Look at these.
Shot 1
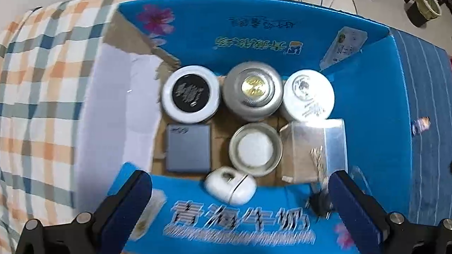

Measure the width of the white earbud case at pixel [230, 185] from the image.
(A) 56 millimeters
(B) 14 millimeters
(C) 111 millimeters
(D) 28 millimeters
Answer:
(A)
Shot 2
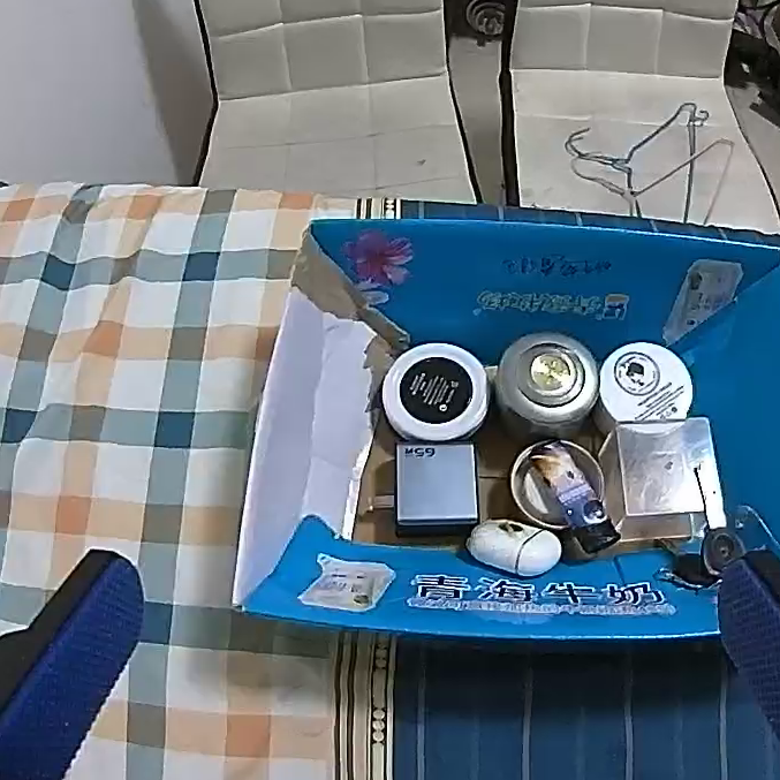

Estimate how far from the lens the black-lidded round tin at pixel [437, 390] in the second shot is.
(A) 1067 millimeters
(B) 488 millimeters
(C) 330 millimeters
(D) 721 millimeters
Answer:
(B)
